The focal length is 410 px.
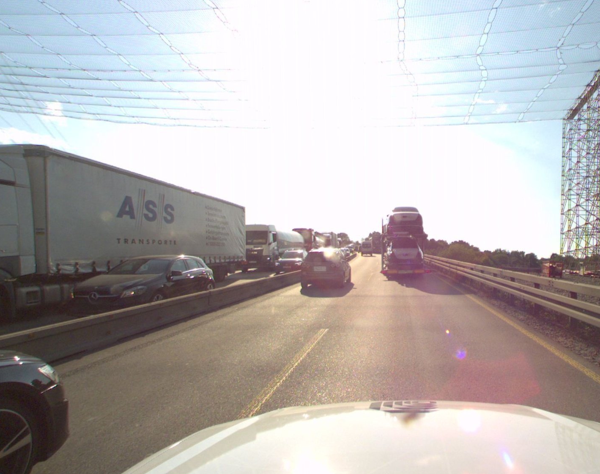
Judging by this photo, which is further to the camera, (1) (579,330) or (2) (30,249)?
(2) (30,249)

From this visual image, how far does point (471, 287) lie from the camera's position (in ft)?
50.1

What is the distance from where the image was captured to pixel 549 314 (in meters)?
8.47

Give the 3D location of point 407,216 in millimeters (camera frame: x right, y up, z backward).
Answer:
(5290, 1015, -19602)

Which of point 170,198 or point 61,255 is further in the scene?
point 170,198

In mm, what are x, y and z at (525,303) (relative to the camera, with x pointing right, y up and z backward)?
(6103, -1799, -10101)

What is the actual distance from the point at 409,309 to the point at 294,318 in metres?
2.87

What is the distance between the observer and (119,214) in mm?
13959

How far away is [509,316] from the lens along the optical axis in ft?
27.2

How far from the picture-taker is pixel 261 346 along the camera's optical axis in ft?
22.6

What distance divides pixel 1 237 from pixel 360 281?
13.1 meters

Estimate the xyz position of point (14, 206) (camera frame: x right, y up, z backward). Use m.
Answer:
(-5.97, 0.63, -10.62)

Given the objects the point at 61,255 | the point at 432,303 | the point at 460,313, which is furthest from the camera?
the point at 61,255

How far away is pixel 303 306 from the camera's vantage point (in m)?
11.5

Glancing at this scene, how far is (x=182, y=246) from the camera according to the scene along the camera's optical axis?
1756cm

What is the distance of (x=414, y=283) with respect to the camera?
17662 millimetres

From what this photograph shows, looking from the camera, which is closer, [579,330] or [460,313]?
[579,330]

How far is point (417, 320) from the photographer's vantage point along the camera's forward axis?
853 cm

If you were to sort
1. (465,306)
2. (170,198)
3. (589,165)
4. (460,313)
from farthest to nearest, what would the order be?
(589,165) > (170,198) > (465,306) > (460,313)

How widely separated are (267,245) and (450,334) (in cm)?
2280

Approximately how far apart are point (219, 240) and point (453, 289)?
1166 centimetres

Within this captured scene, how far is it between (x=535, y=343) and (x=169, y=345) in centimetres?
593

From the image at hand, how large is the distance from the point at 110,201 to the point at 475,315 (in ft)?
35.6
